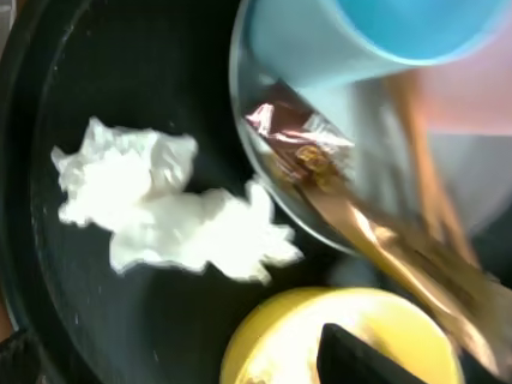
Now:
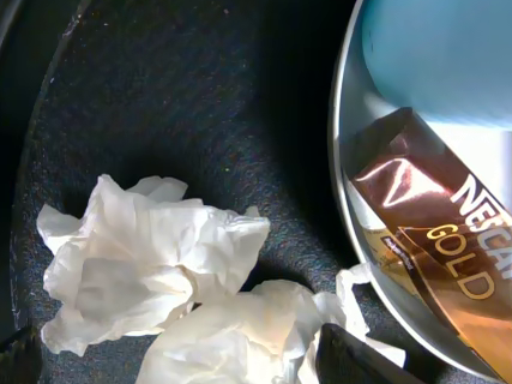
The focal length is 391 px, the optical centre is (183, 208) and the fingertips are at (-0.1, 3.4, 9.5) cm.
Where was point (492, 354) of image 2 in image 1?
[339, 222]
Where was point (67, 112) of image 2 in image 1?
[66, 89]
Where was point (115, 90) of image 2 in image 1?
[95, 74]
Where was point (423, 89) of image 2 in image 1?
[290, 61]
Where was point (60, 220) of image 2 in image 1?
[65, 154]
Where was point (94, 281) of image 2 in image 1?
[90, 177]
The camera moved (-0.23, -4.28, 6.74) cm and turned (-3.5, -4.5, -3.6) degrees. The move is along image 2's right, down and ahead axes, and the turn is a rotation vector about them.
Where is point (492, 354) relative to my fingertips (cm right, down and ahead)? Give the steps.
Same point in image 1: (339, 222)
Lens distortion: small
Corrected for the turn = (339, 222) rotated by (3.5, 4.5, 3.6) degrees = (375, 209)
Parallax in y = 209 − 354 = -145 px
Pixels from centre = 209 − 208 = 1 px
Depth = (focal length × move down − pixels from centre × move ahead) ÷ parallax = (391 × (-4.28) − 1 × 6.74) ÷ (-145) = (-1673.48 − 6.74) ÷ (-145) = -1680.22 ÷ (-145) = 11.6 cm
Right of the camera = (x − centre x) × depth ÷ focal length = (492 − 183) × 11.6 ÷ 391 = 9.2 cm
Down from the camera = (y − centre y) × depth ÷ focal length = (354 − 208) × 11.6 ÷ 391 = 4.3 cm
Offset = (right, down, depth) − fingertips = (9.2, 4.3, 11.6) − (-0.1, 3.4, 9.5) = (9.3, 0.9, 2.1) cm
Between the fingers? no
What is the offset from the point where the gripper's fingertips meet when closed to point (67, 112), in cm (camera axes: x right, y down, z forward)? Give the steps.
Same point in image 1: (66, 89)
Lens distortion: small
Corrected for the turn = (66, 89) rotated by (3.5, 4.5, 3.6) degrees = (105, 59)
Parallax in y = 59 − 112 = -53 px
Pixels from centre = 59 − 208 = -149 px
Depth = (focal length × move down − pixels from centre × move ahead) ÷ parallax = (391 × (-4.28) − (-149) × 6.74) ÷ (-53) = (-1673.48 − (-1004.26)) ÷ (-53) = -669.22 ÷ (-53) = 12.6 cm
Right of the camera = (x − centre x) × depth ÷ focal length = (67 − 183) × 12.6 ÷ 391 = -3.7 cm
Down from the camera = (y − centre y) × depth ÷ focal length = (112 − 208) × 12.6 ÷ 391 = -3.1 cm
Offset = (right, down, depth) − fingertips = (-3.7, -3.1, 12.6) − (-0.1, 3.4, 9.5) = (-3.6, -6.5, 3.1) cm
Between the fingers? no
